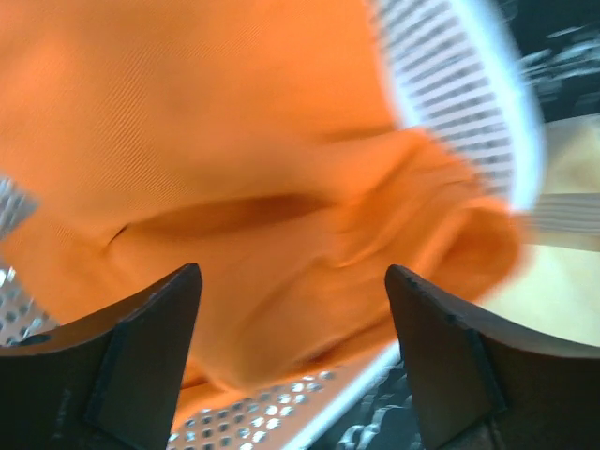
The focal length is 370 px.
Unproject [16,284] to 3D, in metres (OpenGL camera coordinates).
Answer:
(-0.157, -0.031, -0.199)

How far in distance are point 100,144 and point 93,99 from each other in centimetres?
1.9

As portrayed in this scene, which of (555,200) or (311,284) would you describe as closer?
(311,284)

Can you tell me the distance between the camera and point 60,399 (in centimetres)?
6.1

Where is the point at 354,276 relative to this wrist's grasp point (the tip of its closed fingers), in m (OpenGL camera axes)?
(0.035, -0.010, -0.075)

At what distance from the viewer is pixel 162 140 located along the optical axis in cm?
16.6

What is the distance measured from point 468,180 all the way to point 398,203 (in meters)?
0.044

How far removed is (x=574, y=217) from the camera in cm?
27.0

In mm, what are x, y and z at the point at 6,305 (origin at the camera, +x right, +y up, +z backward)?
(-158, -41, -193)

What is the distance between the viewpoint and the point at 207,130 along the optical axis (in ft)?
0.584

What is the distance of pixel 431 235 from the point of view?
0.686 ft

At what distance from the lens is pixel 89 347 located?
70 millimetres

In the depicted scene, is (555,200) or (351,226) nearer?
(351,226)

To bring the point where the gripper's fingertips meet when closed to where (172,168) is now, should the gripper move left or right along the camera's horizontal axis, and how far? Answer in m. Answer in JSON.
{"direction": "left", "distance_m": 0.060}

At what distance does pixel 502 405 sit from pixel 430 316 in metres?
0.037

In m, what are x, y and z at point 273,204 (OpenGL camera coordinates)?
(-0.017, 0.014, -0.218)

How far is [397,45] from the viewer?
289 millimetres

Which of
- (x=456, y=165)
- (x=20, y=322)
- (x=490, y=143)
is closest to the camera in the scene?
(x=20, y=322)

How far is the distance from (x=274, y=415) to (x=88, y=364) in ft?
0.651

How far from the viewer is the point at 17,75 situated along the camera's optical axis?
0.129m

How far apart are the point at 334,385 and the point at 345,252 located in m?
0.087

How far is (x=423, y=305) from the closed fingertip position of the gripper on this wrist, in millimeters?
54

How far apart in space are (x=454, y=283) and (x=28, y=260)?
0.830 feet

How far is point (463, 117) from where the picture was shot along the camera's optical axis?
0.957 ft

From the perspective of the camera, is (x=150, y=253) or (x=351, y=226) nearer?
(x=150, y=253)

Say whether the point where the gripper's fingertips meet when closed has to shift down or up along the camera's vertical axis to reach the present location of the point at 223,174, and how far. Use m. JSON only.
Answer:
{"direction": "up", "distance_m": 0.047}

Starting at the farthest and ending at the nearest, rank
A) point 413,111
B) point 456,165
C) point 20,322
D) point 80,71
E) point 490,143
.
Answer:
point 413,111
point 490,143
point 456,165
point 20,322
point 80,71
